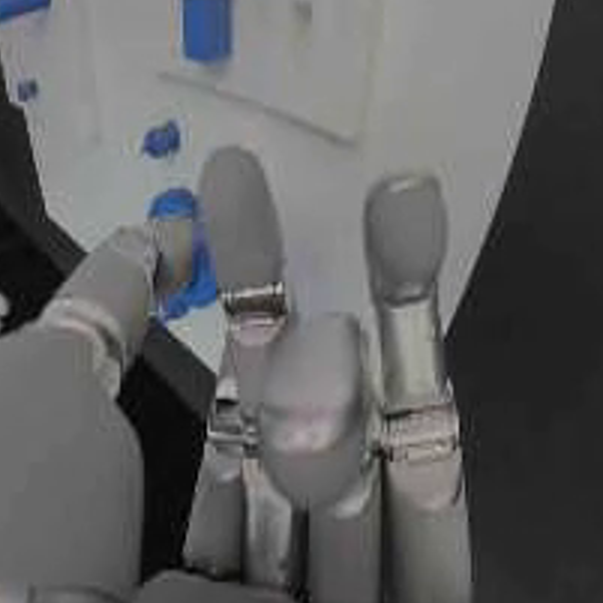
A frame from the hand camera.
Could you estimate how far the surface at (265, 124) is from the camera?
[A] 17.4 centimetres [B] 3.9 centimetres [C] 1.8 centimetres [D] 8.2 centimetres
[A] 17.4 centimetres
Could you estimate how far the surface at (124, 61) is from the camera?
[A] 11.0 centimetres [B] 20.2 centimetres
[B] 20.2 centimetres
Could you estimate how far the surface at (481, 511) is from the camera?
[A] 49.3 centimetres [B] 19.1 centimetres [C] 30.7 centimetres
[B] 19.1 centimetres
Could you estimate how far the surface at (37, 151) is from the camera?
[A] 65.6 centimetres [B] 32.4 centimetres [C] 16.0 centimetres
[B] 32.4 centimetres
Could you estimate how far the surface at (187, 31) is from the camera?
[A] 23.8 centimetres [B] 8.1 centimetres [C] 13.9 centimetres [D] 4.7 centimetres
[C] 13.9 centimetres
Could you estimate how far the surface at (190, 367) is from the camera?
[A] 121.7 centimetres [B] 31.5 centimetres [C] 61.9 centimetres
[B] 31.5 centimetres
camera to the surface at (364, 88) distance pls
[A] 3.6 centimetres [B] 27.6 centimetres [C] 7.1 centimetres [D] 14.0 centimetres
[D] 14.0 centimetres
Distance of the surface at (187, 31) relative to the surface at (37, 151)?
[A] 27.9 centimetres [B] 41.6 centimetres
[A] 27.9 centimetres
